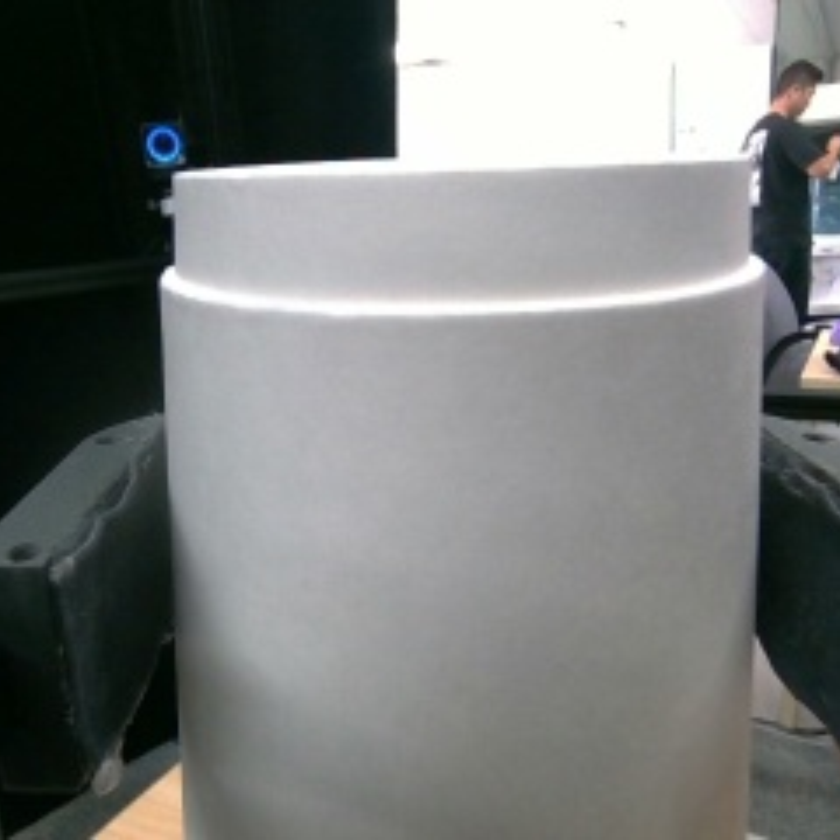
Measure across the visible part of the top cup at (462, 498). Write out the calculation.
Physical size ≈ 5.8 cm
Edge pixels: (173, 498), (754, 498)
Size in the image = 754 - 173 = 581 px
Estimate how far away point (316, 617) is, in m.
0.066
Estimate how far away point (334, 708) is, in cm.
6.7
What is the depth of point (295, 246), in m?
0.061
